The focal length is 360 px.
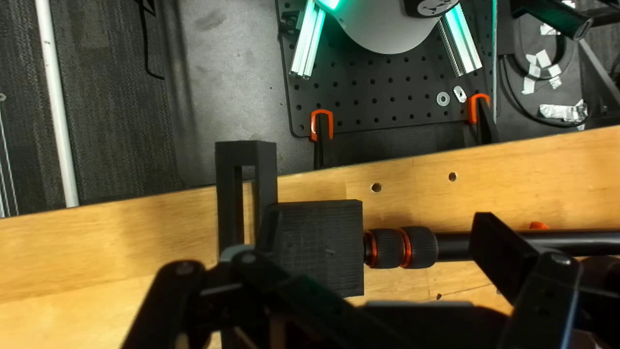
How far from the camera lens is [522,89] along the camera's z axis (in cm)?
51.9

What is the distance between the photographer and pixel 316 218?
28.6 cm

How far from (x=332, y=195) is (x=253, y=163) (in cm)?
9.2

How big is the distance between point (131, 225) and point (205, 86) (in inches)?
8.12

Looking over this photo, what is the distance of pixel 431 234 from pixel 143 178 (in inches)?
40.54

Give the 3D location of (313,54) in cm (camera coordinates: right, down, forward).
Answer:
(0.3, -14.8, 43.1)

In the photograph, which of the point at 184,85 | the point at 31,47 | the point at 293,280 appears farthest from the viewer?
the point at 31,47

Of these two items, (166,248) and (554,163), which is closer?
(166,248)

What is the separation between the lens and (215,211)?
31.3 centimetres

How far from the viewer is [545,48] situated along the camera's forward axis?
523 millimetres

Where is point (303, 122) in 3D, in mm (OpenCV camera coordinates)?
(-9, -69, 453)

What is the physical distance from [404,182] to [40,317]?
0.333m

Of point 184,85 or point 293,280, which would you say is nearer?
point 293,280

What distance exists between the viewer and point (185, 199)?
0.308 m

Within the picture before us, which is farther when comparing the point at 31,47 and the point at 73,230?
the point at 31,47

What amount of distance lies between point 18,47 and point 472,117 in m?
1.232

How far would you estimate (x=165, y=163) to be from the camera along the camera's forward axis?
1.133 m

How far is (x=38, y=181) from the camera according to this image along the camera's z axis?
3.452 ft

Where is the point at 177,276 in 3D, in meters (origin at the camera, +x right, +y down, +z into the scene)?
(-0.039, 0.029, 0.103)

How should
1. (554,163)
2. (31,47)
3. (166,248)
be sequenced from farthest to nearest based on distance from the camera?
(31,47) → (554,163) → (166,248)

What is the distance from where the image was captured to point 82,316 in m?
0.295

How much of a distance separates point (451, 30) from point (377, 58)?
10.1 centimetres

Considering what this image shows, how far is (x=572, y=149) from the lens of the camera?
1.244ft
